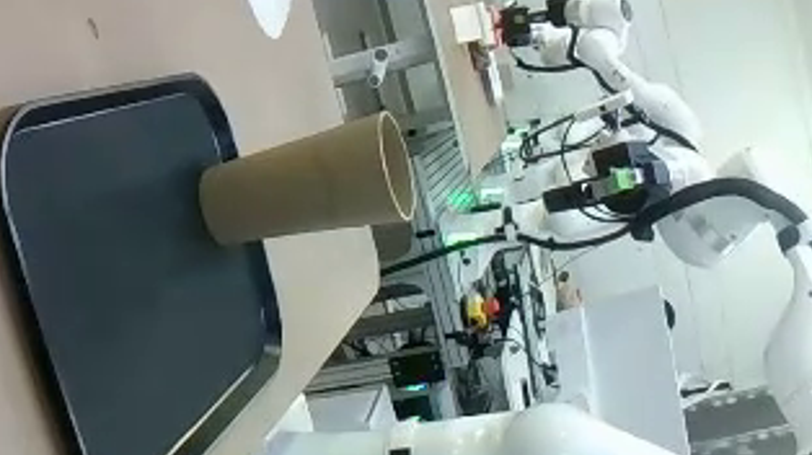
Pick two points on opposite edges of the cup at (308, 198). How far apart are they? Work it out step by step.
Real size ≈ 7.0 cm
Edges: (300, 141), (313, 231)
Size in the image = √((313 − 300)² + (231 − 141)²) = 91 px
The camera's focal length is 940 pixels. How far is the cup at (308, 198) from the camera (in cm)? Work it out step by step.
Distance from the camera = focal length × real size / size in the image = 940 × 7.0 / 91 = 72.3 cm
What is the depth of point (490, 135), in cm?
275.7
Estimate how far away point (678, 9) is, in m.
4.74
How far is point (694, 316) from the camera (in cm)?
494.0
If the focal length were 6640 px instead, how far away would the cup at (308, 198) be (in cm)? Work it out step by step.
Distance from the camera = focal length × real size / size in the image = 6640 × 7.0 / 91 = 510.8 cm
